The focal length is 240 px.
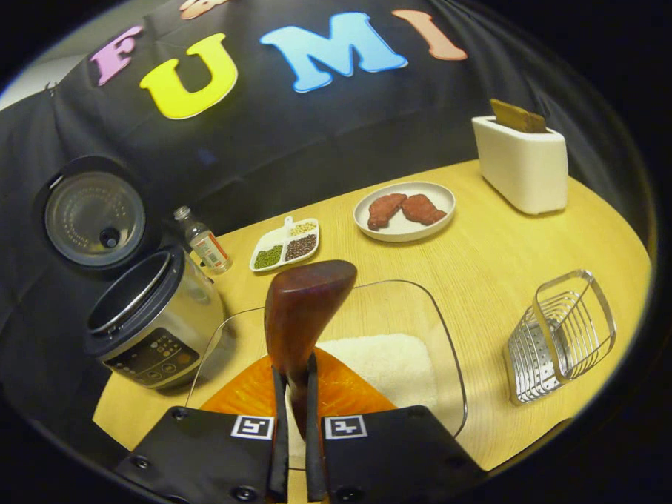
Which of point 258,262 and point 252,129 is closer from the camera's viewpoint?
point 258,262

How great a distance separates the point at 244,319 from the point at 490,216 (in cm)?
47.5

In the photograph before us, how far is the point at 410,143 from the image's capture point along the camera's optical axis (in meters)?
0.65

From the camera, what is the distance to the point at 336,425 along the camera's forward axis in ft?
0.20

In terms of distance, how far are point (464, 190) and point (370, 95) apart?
1.360 ft

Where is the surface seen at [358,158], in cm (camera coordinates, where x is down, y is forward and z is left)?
(-31.9, 67.6, -7.9)

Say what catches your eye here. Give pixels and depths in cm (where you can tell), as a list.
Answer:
- cooker (155, 320): 18.3 cm
- glass dish (450, 365)
- spoon (303, 313)
- white holder (522, 169)
- rice (381, 361)

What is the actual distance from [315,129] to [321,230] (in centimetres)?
36.6

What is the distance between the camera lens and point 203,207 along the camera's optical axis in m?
0.72

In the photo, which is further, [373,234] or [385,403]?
[373,234]

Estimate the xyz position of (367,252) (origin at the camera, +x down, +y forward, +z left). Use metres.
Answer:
(0.001, 0.405, -0.054)

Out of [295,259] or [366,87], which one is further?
[366,87]

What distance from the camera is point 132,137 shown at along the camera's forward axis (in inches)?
19.61

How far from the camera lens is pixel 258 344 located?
0.975 ft

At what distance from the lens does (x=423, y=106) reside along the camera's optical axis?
576 millimetres

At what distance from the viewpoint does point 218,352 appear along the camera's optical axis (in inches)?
11.22

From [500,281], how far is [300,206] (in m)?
0.64

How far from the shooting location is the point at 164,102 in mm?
456
